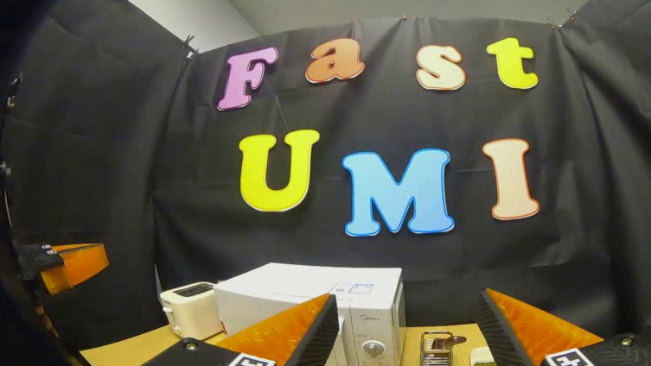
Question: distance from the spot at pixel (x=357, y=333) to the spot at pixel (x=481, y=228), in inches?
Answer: About 20.7 in apart.

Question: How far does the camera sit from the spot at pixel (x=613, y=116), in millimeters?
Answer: The depth is 481 mm.

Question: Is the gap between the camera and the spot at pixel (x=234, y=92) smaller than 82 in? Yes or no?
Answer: yes

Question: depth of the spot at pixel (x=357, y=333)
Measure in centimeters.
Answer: 45.2 cm, roughly.

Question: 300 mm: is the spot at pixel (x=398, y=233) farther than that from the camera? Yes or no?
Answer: yes

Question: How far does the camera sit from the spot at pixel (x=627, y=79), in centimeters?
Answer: 38.4 cm, roughly.

